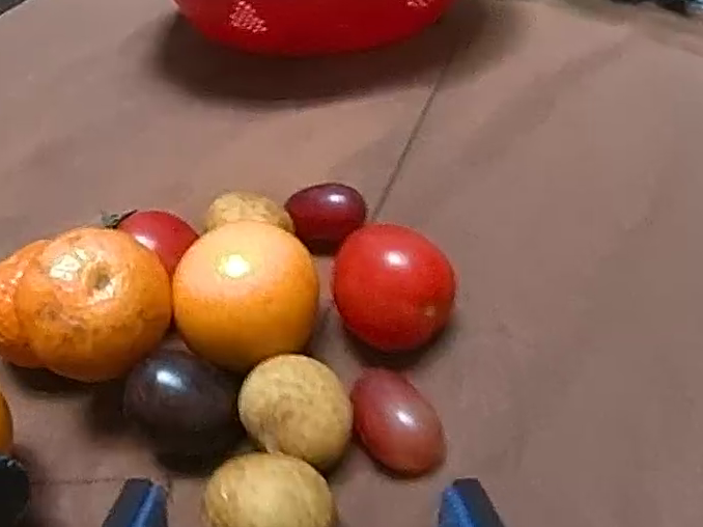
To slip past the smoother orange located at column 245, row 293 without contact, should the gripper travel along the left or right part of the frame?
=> right
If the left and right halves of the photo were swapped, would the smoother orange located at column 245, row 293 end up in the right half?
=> yes
